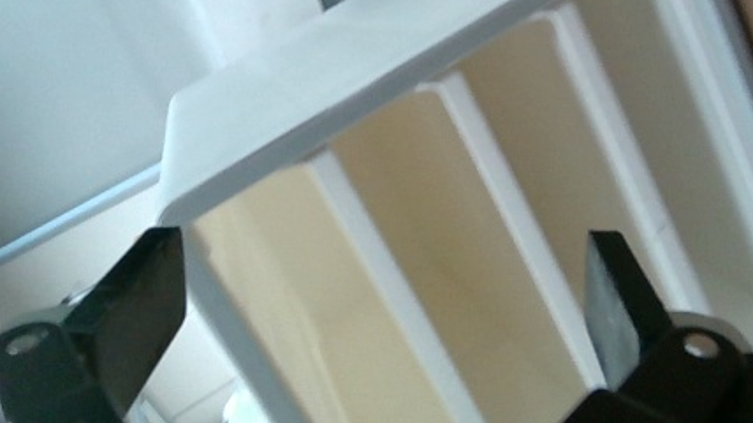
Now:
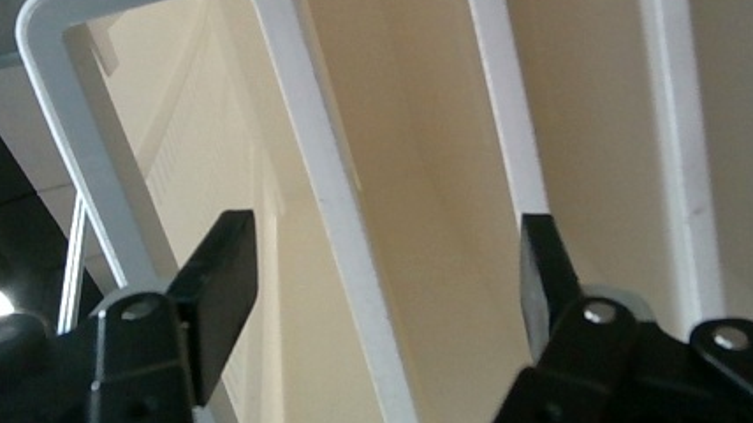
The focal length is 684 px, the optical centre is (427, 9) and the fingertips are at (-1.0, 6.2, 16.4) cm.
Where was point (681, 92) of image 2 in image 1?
[623, 143]
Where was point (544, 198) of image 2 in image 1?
[548, 251]
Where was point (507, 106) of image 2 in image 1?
[504, 192]
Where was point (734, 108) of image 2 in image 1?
[666, 141]
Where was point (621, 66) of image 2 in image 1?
[574, 135]
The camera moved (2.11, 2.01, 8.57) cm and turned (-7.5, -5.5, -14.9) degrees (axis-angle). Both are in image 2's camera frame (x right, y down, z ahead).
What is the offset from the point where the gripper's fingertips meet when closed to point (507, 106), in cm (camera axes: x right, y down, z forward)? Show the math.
Same point in image 1: (504, 192)
Lens distortion: small
Corrected for the turn = (504, 192) rotated by (7.5, 5.5, 14.9) degrees = (530, 123)
Disparity in x = 530 - 507 = 23 px
Pixels from centre = 530 - 427 = 103 px
Depth = (focal length * move right - pixels from centre * move ahead) / disparity = (684 * 2.11 - 103 * 8.57) / 23 = (1443.24 - 882.71) / 23 = 560.53 / 23 = 24.4 cm
Right of the camera = (x - centre x) * depth / focal length = (507 - 427) * 24.4 / 684 = 2.9 cm
Down from the camera = (y - centre y) * depth / focal length = (106 - 9) * 24.4 / 684 = 3.5 cm
Offset = (right, down, depth) - fingertips = (2.9, 3.5, 24.4) - (-1.0, 6.2, 16.4) = (3.9, -2.7, 8.0) cm
Is that point where the fingertips would close? no
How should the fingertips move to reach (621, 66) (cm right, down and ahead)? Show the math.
Same point in image 1: (574, 135)
Lens distortion: small
Corrected for the turn = (574, 135) rotated by (7.5, 5.5, 14.9) degrees = (614, 89)
Disparity in y = 89 - 66 = 23 px
Pixels from centre = 89 - 9 = 80 px
Depth = (focal length * move down - pixels from centre * move ahead) / disparity = (684 * 2.01 - 80 * 8.57) / 23 = (1374.84 - 685.6) / 23 = 689.24 / 23 = 30.0 cm
Right of the camera = (x - centre x) * depth / focal length = (621 - 427) * 30.0 / 684 = 8.5 cm
Down from the camera = (y - centre y) * depth / focal length = (66 - 9) * 30.0 / 684 = 2.5 cm
Offset = (right, down, depth) - fingertips = (8.5, 2.5, 30.0) - (-1.0, 6.2, 16.4) = (9.5, -3.7, 13.6) cm
Is that point where the fingertips would close? no
